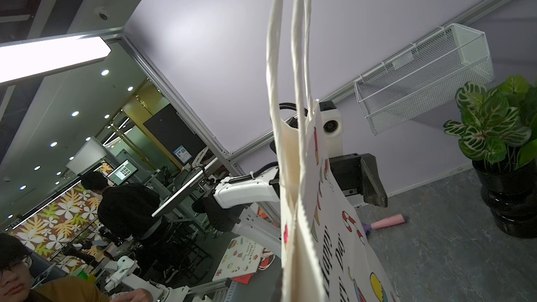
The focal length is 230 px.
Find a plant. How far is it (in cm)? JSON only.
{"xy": [502, 131], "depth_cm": 37.3}
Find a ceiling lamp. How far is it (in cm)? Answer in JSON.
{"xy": [27, 54], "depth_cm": 50.5}
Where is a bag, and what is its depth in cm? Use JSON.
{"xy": [339, 301], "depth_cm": 7.4}
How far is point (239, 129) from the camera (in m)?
0.852
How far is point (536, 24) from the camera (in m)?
0.521
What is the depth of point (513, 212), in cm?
45.3
